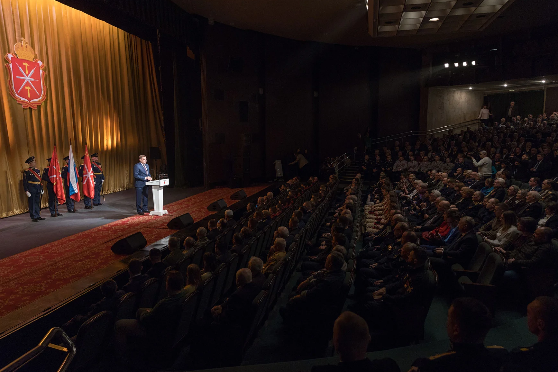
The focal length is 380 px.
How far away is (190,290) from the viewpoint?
118 inches

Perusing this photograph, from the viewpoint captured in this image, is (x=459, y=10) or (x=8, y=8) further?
(x=459, y=10)

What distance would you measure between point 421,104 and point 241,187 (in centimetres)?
846

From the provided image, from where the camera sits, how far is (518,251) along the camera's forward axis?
368cm

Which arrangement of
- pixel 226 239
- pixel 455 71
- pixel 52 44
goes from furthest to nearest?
1. pixel 455 71
2. pixel 52 44
3. pixel 226 239

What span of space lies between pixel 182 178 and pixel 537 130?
10.9 metres

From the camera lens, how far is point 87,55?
966cm

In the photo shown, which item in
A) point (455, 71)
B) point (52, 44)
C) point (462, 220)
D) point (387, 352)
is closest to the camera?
point (387, 352)

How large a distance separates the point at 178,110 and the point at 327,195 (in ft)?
19.3

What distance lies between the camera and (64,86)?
9041 millimetres

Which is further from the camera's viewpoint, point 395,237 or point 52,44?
point 52,44

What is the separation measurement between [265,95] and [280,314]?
35.3 ft

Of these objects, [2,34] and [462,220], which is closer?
[462,220]

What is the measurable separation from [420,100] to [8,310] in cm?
1522

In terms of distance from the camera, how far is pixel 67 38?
9.03m

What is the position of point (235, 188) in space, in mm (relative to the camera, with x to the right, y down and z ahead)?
(-1317, 71, 11735)

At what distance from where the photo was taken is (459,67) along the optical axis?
46.8ft

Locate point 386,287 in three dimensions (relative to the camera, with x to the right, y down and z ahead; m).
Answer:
(0.96, 0.90, 3.40)

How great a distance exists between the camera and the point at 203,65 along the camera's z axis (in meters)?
11.2

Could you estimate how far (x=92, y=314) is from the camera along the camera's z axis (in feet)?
9.57

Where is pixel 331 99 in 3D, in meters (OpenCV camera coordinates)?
(2.05, -3.38, 15.00)

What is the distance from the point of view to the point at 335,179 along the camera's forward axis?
10141 millimetres

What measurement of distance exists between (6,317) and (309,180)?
787cm
